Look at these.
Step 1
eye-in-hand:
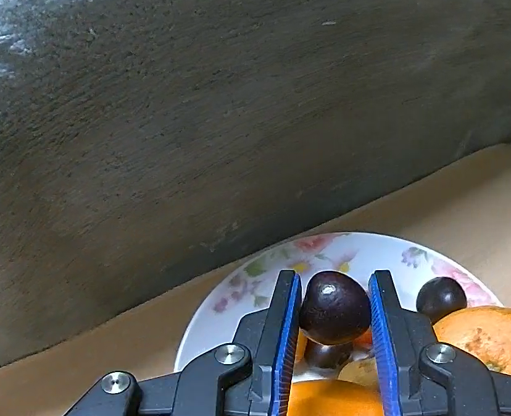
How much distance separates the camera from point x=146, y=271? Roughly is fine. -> ~18 centimetres.
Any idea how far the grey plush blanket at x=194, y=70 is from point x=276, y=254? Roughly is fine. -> ~11 centimetres.
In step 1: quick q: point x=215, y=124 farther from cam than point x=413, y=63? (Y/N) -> N.
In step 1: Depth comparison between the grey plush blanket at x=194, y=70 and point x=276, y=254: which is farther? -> Point x=276, y=254.
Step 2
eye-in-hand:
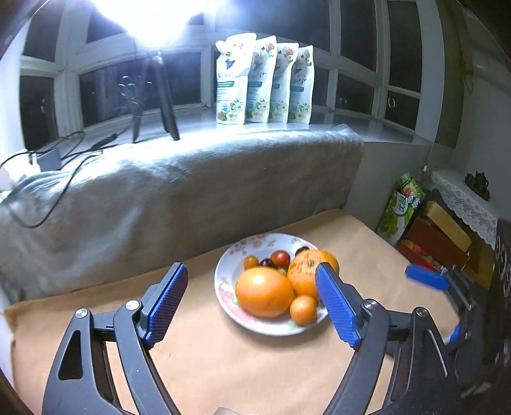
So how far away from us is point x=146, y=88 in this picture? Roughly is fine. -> ~25 centimetres.
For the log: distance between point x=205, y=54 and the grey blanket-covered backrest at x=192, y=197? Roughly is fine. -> ~89 centimetres.
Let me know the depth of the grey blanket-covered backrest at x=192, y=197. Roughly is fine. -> ~25 centimetres.
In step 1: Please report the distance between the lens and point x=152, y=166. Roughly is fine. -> ~14 centimetres.
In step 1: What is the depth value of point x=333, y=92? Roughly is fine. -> ~17 centimetres.
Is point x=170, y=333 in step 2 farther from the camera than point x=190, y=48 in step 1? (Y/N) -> Y.
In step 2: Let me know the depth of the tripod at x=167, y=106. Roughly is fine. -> ~27 centimetres.
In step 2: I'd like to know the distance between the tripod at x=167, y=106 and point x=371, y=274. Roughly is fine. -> ~46 centimetres.
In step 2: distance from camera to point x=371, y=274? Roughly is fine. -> ~30 centimetres.
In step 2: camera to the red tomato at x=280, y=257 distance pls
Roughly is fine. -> ~30 centimetres.
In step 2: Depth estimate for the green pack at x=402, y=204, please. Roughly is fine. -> ~58 centimetres.
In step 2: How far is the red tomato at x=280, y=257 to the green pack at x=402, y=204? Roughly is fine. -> ~61 centimetres.
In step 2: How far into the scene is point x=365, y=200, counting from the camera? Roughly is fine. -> ~52 centimetres.
